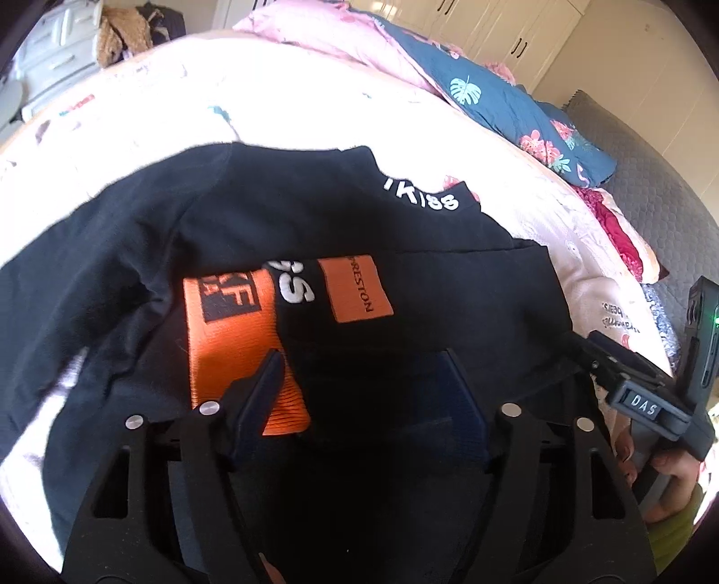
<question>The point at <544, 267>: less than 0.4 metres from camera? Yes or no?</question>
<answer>yes</answer>
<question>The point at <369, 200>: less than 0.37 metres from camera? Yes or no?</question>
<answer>yes</answer>
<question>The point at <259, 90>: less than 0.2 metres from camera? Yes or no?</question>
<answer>no</answer>
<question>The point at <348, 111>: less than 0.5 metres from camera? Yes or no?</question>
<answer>yes</answer>
